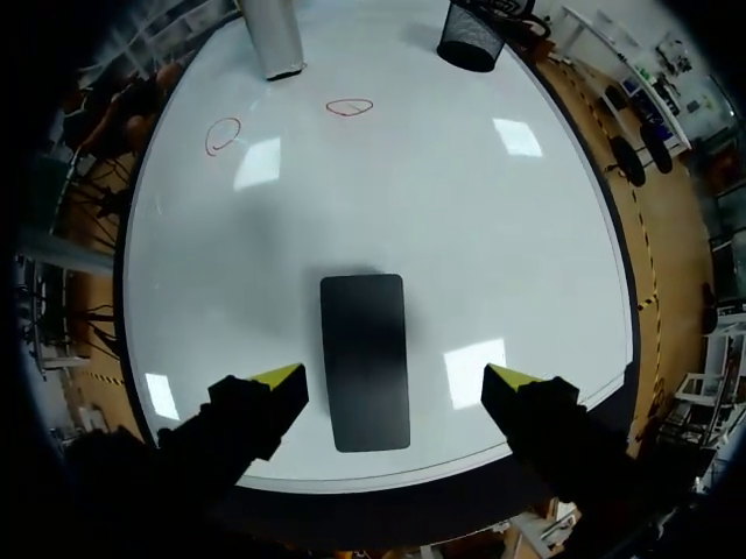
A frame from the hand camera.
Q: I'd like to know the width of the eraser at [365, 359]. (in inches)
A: 1.8 inches
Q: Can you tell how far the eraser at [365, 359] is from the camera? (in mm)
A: 132 millimetres
